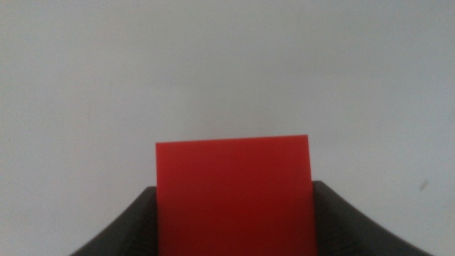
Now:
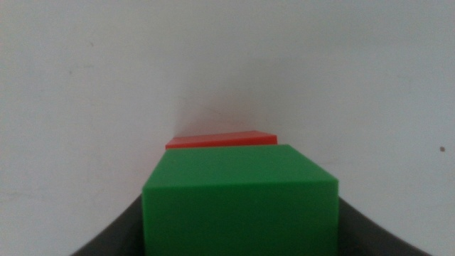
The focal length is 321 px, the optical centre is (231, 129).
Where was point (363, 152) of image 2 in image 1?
[348, 189]
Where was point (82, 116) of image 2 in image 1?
[93, 150]
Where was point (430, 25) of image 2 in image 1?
[401, 78]
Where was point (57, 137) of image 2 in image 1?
[69, 169]
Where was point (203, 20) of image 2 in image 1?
[206, 70]
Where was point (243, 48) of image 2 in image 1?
[240, 94]
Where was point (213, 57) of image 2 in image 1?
[214, 101]
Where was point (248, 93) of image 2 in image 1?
[244, 133]
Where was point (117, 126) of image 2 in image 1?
[125, 160]
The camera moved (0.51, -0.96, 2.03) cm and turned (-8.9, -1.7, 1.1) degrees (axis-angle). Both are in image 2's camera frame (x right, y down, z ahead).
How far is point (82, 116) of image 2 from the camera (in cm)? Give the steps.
Same point in image 1: (93, 150)
Lens distortion: small
Corrected for the turn = (93, 150) rotated by (8.9, 1.7, -1.1) degrees = (104, 103)
Parallax in x = 104 - 82 = 22 px
Pixels from centre = 104 - 231 = -127 px
Depth = (focal length * move right - pixels from centre * move ahead) / parallax = (321 * 0.51 - (-127) * 2.03) / 22 = (163.71 - (-257.81)) / 22 = 421.52 / 22 = 19.2 cm
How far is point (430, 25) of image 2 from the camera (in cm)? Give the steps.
Same point in image 1: (401, 78)
Lens distortion: small
Corrected for the turn = (401, 78) rotated by (8.9, 1.7, -1.1) degrees = (419, 20)
Parallax in x = 419 - 430 = -11 px
Pixels from centre = 419 - 231 = 188 px
Depth = (focal length * move right - pixels from centre * move ahead) / parallax = (321 * 0.51 - 188 * 2.03) / (-11) = (163.71 - 381.64) / (-11) = -217.93 / (-11) = 19.8 cm
